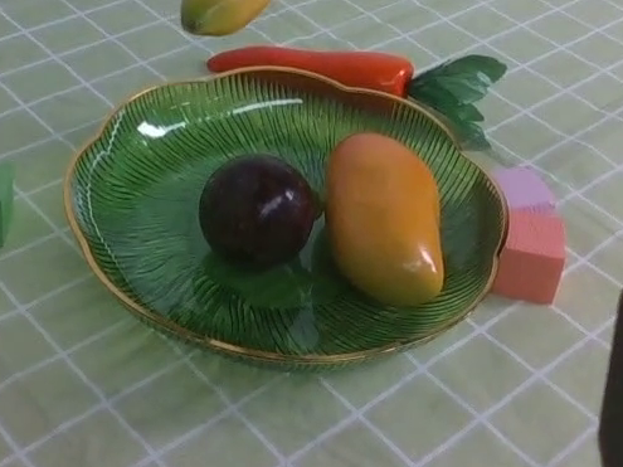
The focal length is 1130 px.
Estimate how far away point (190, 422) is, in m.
0.528
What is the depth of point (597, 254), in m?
0.659
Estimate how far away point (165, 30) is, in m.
0.821
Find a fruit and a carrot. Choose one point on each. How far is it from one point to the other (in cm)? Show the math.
Fruit: at (381, 219), depth ≈ 58.2 cm
Carrot: at (454, 83), depth ≈ 72.6 cm
Offset across the image ≈ 9.3 cm
Depth offset = 72.6 − 58.2 = 14.4 cm
Straight-line distance = √(offset across the image² + depth offset²) = √(9.3² + 14.4²) = 17.1 cm
